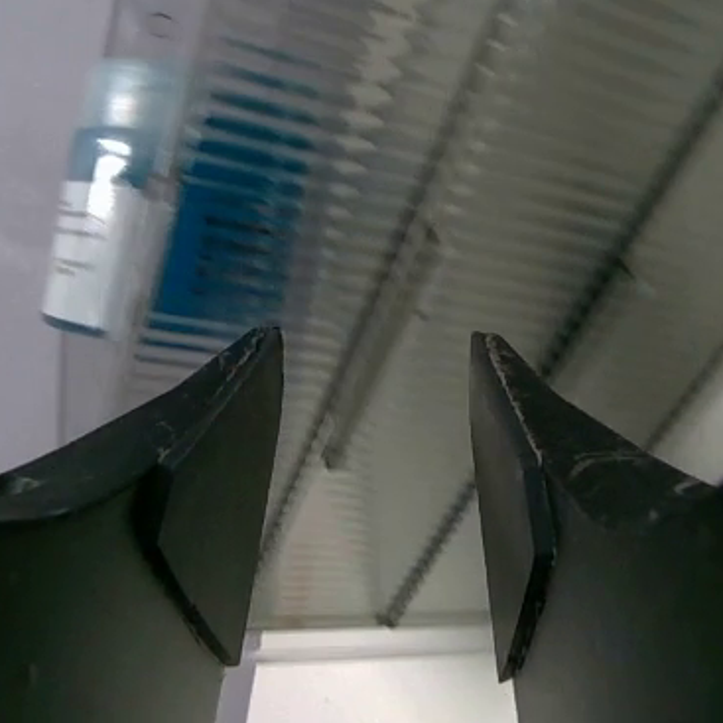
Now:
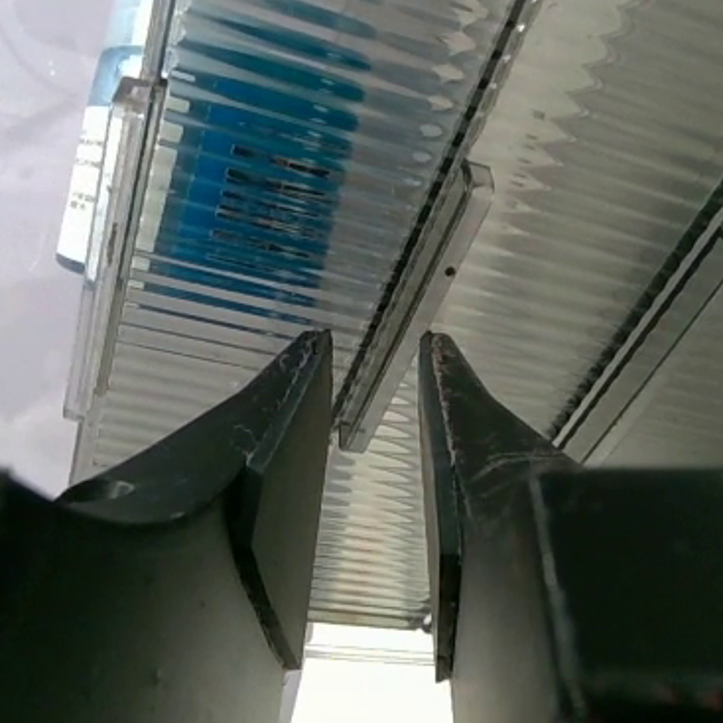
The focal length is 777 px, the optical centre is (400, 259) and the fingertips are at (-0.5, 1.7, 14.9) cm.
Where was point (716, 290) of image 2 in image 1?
[624, 311]
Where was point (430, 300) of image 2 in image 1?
[396, 337]
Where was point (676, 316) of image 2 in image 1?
[596, 334]
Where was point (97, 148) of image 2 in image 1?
[89, 220]
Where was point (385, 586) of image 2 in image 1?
[346, 587]
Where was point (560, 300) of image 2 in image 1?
[502, 328]
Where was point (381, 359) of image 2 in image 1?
[356, 394]
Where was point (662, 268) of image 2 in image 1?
[579, 297]
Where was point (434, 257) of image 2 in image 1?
[401, 301]
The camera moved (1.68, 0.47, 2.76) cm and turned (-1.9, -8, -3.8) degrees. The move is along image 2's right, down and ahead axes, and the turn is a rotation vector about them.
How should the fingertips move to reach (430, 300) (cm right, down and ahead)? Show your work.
In image 1: (396, 337)
Lens distortion: small
Corrected for the turn = (396, 337) rotated by (1.9, 8, 3.8) degrees = (501, 315)
Shift in x = 501 − 430 = 71 px
Pixels from centre = 501 − 400 = 101 px
Depth = (focal length × move right − pixels from centre × move ahead) ÷ shift = (777 × 1.68 − 101 × 2.76) ÷ 71 = (1305.36 − 278.76) ÷ 71 = 1026.6 ÷ 71 = 14.5 cm
Right of the camera = (x − centre x) × depth ÷ focal length = (430 − 400) × 14.5 ÷ 777 = 0.6 cm
Down from the camera = (y − centre y) × depth ÷ focal length = (300 − 259) × 14.5 ÷ 777 = 0.8 cm
Offset = (right, down, depth) − fingertips = (0.6, 0.8, 14.5) − (-0.5, 1.7, 14.9) = (1.1, -0.9, -0.4) cm
Is that point where the fingertips would close? yes
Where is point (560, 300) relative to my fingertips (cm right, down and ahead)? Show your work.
In image 1: (502, 328)
Lens distortion: small
Corrected for the turn = (502, 328) rotated by (1.9, 8, 3.8) degrees = (611, 314)
Shift in x = 611 − 560 = 51 px
Pixels from centre = 611 − 400 = 211 px
Depth = (focal length × move right − pixels from centre × move ahead) ÷ shift = (777 × 1.68 − 211 × 2.76) ÷ 51 = (1305.36 − 582.36) ÷ 51 = 723 ÷ 51 = 14.2 cm
Right of the camera = (x − centre x) × depth ÷ focal length = (560 − 400) × 14.2 ÷ 777 = 2.9 cm
Down from the camera = (y − centre y) × depth ÷ focal length = (300 − 259) × 14.2 ÷ 777 = 0.7 cm
Offset = (right, down, depth) − fingertips = (2.9, 0.7, 14.2) − (-0.5, 1.7, 14.9) = (3.4, -1.0, -0.7) cm
Is that point where the fingertips would close? maybe
